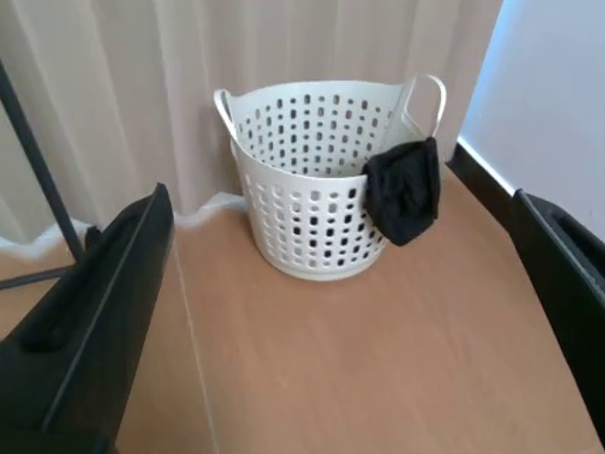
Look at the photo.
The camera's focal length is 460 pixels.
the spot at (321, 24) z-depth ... 0.978 m.
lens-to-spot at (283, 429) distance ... 0.814 m.
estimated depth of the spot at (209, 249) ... 1.128 m.
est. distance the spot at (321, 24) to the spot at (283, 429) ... 0.823 m.
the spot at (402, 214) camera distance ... 0.855 m.
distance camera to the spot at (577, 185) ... 1.001 m.
